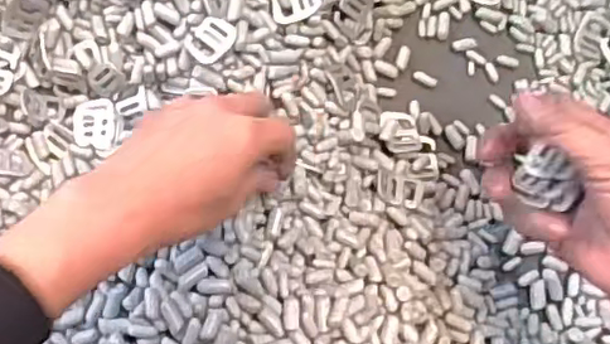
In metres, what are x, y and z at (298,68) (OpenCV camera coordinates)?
(-0.005, -0.072, 0.501)

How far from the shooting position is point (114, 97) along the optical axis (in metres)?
0.487

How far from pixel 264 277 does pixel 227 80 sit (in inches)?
5.26

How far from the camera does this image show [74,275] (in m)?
0.307

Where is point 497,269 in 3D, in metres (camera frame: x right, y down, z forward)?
(0.133, 0.067, 0.532)

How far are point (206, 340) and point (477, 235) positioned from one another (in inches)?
8.68

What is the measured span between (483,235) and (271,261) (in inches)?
6.73

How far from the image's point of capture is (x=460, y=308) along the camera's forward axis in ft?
1.637

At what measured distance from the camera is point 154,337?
16.09 inches

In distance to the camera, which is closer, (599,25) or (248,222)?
(248,222)

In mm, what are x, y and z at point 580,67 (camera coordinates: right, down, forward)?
(203, -79, 568)

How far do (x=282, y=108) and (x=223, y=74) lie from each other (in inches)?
1.83

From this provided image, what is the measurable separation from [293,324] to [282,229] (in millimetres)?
66

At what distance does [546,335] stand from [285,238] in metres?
0.197

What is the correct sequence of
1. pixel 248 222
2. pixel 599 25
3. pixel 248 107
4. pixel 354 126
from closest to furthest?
pixel 248 107 < pixel 248 222 < pixel 354 126 < pixel 599 25

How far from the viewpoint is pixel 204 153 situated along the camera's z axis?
35.3cm

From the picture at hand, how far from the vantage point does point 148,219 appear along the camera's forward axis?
1.099 ft

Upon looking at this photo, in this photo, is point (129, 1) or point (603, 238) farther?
point (129, 1)

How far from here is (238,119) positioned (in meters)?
0.367

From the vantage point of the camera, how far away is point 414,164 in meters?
0.519

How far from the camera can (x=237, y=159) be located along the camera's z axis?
365mm

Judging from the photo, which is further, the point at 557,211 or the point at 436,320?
the point at 436,320

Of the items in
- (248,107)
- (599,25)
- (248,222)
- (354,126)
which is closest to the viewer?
(248,107)
